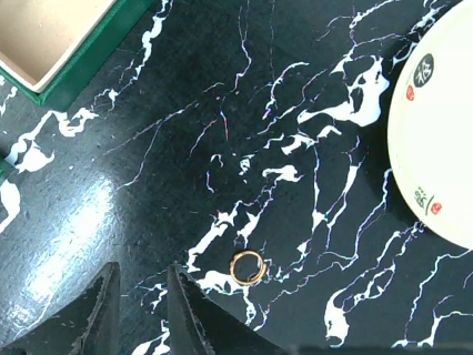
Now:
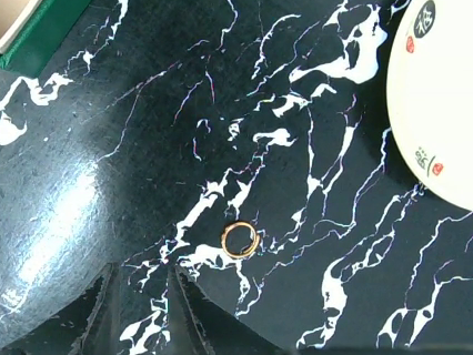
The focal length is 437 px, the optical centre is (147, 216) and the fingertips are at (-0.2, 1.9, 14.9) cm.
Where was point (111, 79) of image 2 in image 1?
[133, 115]
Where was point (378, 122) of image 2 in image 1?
[380, 162]
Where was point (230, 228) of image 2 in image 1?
[238, 256]
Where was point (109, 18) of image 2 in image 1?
[134, 60]
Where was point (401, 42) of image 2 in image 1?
[401, 90]
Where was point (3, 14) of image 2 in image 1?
[41, 56]
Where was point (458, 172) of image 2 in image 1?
[456, 212]
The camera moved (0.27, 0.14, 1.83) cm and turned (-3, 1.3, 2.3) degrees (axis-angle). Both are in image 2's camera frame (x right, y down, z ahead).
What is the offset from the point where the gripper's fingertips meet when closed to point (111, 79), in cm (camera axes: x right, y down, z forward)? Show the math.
Same point in image 1: (133, 115)
Lens distortion: small
With the camera's turn undone = (133, 115) rotated by (3, -1.3, -2.3) degrees = (118, 91)
Disparity in y = 91 - 79 = 12 px
Pixels from centre = 91 - 216 = -125 px
Depth = (focal length · move down - pixels from centre · move ahead) / disparity = (437 · 0.14 - (-125) · 1.83) / 12 = (61.18 - (-228.75)) / 12 = 289.93 / 12 = 24.2 cm
Right of the camera = (x - centre x) · depth / focal length = (111 - 147) · 24.2 / 437 = -2.0 cm
Down from the camera = (y - centre y) · depth / focal length = (79 - 216) · 24.2 / 437 = -7.6 cm
From the fingertips = (right, down, depth) - fingertips = (-2.0, -7.6, 24.2) - (-0.2, 1.9, 14.9) = (-1.8, -9.5, 9.3) cm
Between the fingers? no
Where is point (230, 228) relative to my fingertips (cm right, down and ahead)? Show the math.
Same point in image 1: (238, 256)
Lens distortion: small
With the camera's turn undone = (238, 256) rotated by (3, -1.3, -2.3) degrees = (228, 229)
Disparity in x = 228 - 230 = -2 px, too small to triangulate
Depth ≈ 25.3 cm
Right of the camera = (x - centre x) · depth / focal length = (230 - 147) · 25.3 / 437 = 4.8 cm
Down from the camera = (y - centre y) · depth / focal length = (228 - 216) · 25.3 / 437 = 0.7 cm
From the fingertips = (right, down, depth) - fingertips = (4.8, 0.7, 25.3) - (-0.2, 1.9, 14.9) = (5.0, -1.2, 10.4) cm
Between the fingers? no
